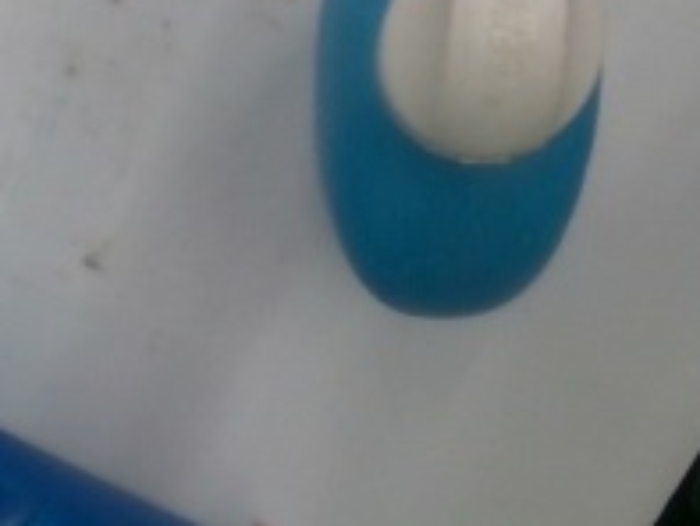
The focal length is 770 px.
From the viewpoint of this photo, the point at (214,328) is 31.4 centimetres away.
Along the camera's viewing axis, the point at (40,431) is 31.5 centimetres out.
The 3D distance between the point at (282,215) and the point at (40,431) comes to 14.0 centimetres.
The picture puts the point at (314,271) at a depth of 31.3 centimetres.
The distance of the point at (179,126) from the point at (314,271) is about 7.9 centimetres.
